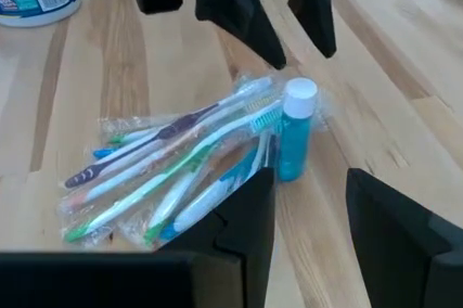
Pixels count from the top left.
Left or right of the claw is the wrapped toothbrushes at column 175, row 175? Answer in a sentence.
To center on the wrapped toothbrushes at column 175, row 175, the arm must translate left.
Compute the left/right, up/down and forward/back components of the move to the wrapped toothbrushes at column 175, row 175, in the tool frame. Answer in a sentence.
Measured from the fingertips in the gripper frame, the wrapped toothbrushes at column 175, row 175 lie 89 mm to the left, 75 mm down and 139 mm forward.
